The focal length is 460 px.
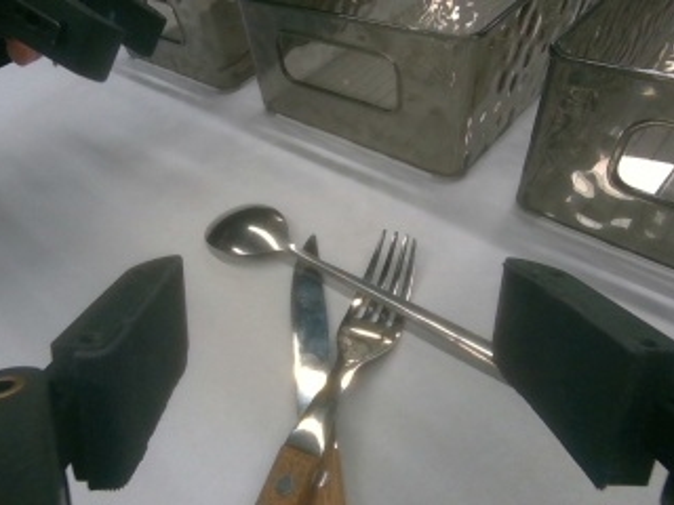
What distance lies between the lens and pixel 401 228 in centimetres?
22.9

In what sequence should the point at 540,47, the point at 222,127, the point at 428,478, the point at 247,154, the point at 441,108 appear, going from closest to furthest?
1. the point at 428,478
2. the point at 441,108
3. the point at 540,47
4. the point at 247,154
5. the point at 222,127

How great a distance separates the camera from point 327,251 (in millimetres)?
224

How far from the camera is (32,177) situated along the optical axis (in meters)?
0.291

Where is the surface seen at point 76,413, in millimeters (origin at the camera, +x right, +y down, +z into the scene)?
(-37, 23, 61)

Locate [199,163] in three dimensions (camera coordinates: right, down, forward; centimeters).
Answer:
(-8.7, -5.6, 28.3)

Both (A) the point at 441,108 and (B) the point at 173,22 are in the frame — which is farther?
(B) the point at 173,22

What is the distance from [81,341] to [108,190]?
0.242 m

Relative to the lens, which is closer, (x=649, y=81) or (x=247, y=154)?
(x=649, y=81)

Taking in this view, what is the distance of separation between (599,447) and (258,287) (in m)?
0.160

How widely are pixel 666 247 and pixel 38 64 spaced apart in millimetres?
505

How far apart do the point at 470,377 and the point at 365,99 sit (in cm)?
14.9

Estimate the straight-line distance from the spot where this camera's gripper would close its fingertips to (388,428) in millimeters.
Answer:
79

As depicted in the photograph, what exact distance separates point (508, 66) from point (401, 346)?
0.144 metres

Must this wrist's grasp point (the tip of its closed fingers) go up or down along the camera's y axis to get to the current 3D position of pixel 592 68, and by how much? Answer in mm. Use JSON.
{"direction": "up", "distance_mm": 70}

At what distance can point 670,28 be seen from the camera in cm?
31.6

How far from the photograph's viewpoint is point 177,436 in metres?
0.168

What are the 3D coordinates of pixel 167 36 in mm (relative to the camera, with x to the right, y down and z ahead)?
(-130, -165, 338)

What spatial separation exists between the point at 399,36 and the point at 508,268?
5.72 inches

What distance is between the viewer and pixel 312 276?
0.694ft

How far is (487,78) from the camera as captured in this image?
21.4cm

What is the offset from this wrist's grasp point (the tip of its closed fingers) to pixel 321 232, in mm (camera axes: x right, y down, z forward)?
(-8, -17, 120)

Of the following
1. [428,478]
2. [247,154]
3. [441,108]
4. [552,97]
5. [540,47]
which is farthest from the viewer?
[247,154]

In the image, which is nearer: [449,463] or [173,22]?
[449,463]

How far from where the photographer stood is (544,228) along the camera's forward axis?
220 millimetres

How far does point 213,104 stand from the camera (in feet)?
1.078

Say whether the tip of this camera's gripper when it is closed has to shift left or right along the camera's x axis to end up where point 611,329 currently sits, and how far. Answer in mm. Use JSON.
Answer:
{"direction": "right", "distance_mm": 43}
